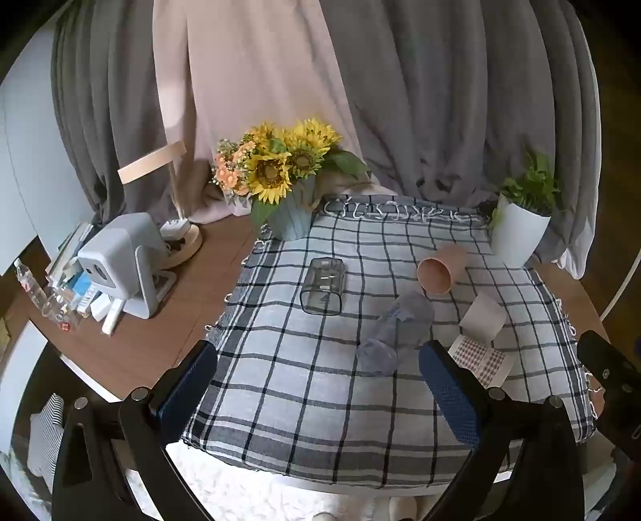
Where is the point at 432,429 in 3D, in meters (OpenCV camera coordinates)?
(0.147, 0.202, 0.245)

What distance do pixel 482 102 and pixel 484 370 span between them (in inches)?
20.69

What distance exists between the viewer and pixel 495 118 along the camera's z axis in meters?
0.400

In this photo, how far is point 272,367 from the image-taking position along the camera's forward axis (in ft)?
1.113

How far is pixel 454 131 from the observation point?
442 millimetres

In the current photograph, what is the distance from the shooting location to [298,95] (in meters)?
0.467

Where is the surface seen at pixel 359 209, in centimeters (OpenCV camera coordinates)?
(11.2, -16.7, 63.5)

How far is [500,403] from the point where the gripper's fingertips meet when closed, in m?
0.097

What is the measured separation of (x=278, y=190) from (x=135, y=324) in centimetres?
41.1

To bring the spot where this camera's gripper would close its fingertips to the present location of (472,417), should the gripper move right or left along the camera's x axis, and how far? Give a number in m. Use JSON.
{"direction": "right", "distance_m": 0.049}

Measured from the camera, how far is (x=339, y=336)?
375 millimetres

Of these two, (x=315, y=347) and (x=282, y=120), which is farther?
(x=282, y=120)

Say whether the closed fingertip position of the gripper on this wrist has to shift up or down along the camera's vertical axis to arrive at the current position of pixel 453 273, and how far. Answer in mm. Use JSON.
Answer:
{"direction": "up", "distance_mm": 33}

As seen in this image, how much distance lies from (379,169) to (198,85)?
1.780 feet

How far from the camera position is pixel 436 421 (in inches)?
9.93

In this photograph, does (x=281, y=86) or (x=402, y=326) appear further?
(x=281, y=86)

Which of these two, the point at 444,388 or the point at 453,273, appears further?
the point at 453,273

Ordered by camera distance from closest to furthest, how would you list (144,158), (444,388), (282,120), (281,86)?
(444,388) < (144,158) < (281,86) < (282,120)

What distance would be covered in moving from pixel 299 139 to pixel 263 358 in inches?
15.85

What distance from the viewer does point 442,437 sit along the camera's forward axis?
232 millimetres

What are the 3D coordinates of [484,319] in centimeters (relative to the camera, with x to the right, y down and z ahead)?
(25.5, 7.2, 30.8)

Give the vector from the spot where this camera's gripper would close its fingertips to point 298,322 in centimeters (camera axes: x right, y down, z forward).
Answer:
(-3.2, 4.9, 26.9)

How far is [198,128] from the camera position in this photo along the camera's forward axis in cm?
56.7

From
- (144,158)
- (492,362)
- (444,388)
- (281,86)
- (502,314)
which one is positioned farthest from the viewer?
(281,86)

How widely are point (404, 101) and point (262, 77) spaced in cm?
33.0

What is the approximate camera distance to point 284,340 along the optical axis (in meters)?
0.375

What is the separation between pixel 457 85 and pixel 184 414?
2.183 feet
